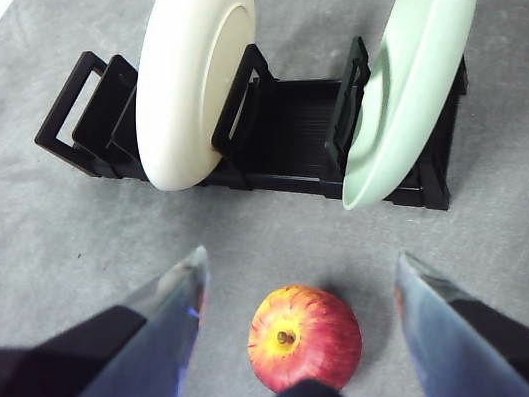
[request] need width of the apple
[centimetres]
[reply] Roughly 7.2 cm.
